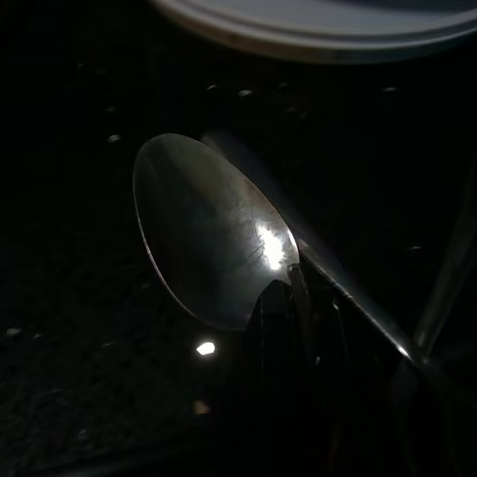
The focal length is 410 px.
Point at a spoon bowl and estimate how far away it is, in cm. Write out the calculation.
Pixel: (206, 228)
Endpoints: (157, 274), (250, 181)
Span in pixels = sqrt((250 - 157)**2 + (274 - 181)**2) = 132 px
Physical span ~ 3.9 cm
Depth = focal length * physical span / span in pixels = 410 * 3.9 / 132 = 12.1 cm
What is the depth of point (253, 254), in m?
0.113
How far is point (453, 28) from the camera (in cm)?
19.2
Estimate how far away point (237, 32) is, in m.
0.200
